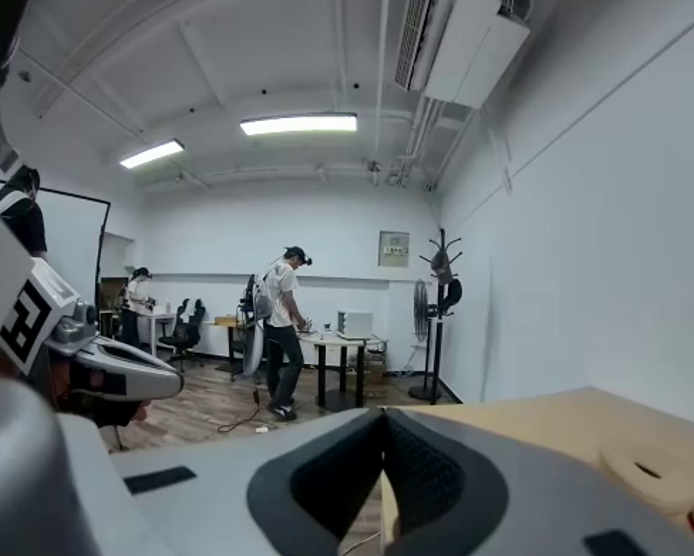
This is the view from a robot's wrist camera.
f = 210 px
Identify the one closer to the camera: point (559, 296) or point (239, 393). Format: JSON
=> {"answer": "point (559, 296)"}
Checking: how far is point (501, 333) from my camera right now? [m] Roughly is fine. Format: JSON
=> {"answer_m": 1.3}
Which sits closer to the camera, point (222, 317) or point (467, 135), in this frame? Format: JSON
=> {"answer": "point (467, 135)"}
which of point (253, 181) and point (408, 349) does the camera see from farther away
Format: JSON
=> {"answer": "point (253, 181)"}
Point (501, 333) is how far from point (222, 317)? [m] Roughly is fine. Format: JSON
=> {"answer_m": 3.3}
